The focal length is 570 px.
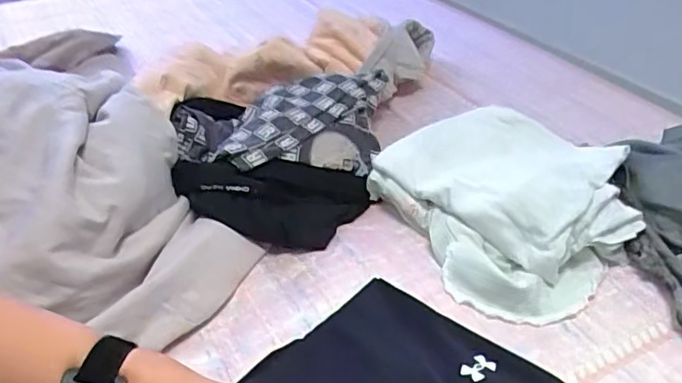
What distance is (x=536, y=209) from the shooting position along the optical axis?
64.7cm

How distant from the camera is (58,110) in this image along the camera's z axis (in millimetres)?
636

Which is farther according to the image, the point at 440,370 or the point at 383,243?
the point at 383,243

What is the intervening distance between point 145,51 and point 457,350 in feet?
2.602

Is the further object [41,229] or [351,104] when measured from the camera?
[351,104]

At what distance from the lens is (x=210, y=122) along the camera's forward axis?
773mm

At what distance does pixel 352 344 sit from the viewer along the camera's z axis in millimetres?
569

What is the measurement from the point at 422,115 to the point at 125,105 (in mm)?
480

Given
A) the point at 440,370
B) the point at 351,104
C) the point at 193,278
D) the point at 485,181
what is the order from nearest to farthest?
the point at 440,370, the point at 193,278, the point at 485,181, the point at 351,104

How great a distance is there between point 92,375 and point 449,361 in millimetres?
327

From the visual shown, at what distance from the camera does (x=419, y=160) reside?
0.741 meters

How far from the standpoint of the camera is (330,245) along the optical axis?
69.4 centimetres

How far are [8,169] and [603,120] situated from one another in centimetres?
96.0

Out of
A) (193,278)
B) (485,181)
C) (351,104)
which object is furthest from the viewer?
(351,104)

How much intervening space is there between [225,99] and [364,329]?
43.1 cm

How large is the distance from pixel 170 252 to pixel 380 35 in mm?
504

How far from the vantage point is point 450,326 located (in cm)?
57.3

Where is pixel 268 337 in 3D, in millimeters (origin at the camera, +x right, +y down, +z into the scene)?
(-76, 154, 595)

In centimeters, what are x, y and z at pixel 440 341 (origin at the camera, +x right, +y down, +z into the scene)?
(9.8, 14.7, 55.7)

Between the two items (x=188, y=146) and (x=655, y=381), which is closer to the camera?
(x=655, y=381)

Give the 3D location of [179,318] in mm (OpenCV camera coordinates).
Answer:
(-169, 133, 593)

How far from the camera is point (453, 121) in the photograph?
0.804 metres

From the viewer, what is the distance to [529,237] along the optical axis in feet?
2.137
